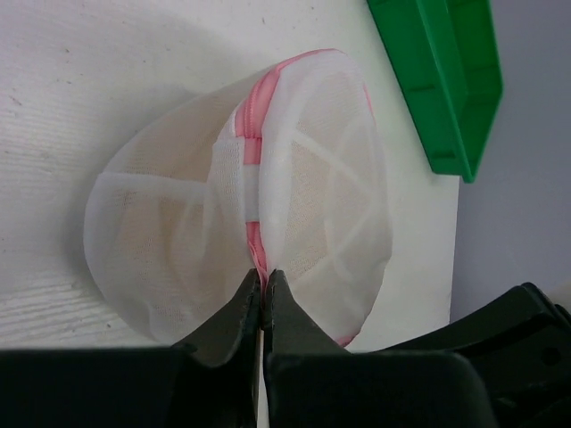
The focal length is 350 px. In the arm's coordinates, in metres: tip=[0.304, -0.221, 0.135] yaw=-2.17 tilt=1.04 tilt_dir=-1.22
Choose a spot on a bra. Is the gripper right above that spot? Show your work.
Bra: pixel (169, 237)
Spot straight below the gripper: (147, 243)
Error right in the picture ≈ -0.018 m, after correcting for the viewing angle (in raw pixels, the point is right of the landing spot)
Error up in the picture ≈ 0.012 m
Picture right, in the arm's axes = (cos(yaw), sin(yaw)) = (cos(-2.17), sin(-2.17)) = (-0.564, -0.826)
Picture up, in the arm's axes = (-sin(yaw), cos(yaw)) = (0.826, -0.564)
Move = error right × picture right + error up × picture up = -0.018 × (-0.564, -0.826) + 0.012 × (0.826, -0.564) = (0.020, 0.008) m
Goal = tip + move = (0.304, -0.221) + (0.020, 0.008) = (0.324, -0.213) m
Length of the move = √(0.020² + 0.008²) = 0.022 m
Lined up (within 0.02 m)? 0.022 ≥ 0.02, so no
